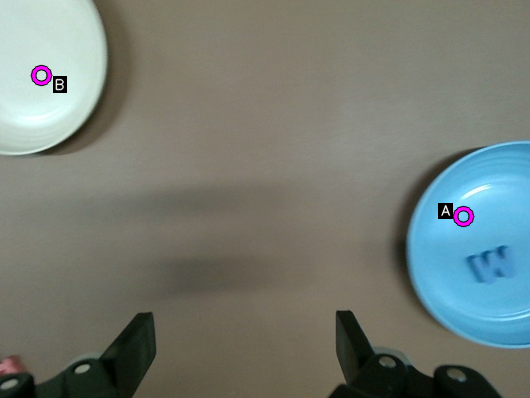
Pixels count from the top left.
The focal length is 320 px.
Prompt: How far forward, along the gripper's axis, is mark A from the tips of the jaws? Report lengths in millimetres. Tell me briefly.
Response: Looks like 155 mm.

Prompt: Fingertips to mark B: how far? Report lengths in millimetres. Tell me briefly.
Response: 346 mm in a straight line.

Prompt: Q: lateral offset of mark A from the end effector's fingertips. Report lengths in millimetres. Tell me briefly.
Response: Best guess: 208 mm right.

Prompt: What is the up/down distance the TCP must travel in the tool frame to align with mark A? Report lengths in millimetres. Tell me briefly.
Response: Just 26 mm up.

